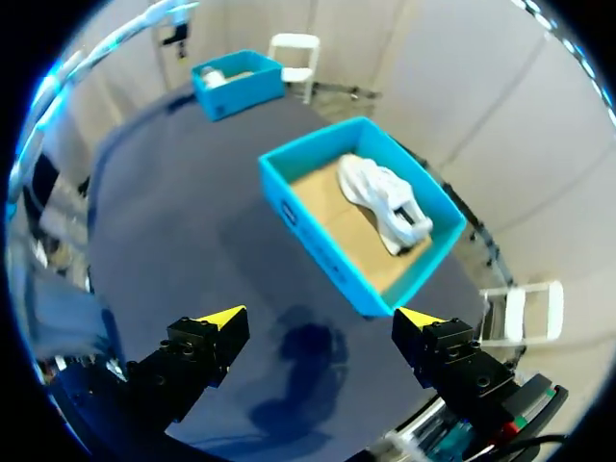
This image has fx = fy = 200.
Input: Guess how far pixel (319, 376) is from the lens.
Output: Around 35.7 cm.
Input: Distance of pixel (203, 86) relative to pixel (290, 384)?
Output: The distance is about 89.3 cm.
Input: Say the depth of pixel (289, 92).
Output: The depth is 68.3 cm.
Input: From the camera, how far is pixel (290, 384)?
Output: About 34.2 cm from the camera.
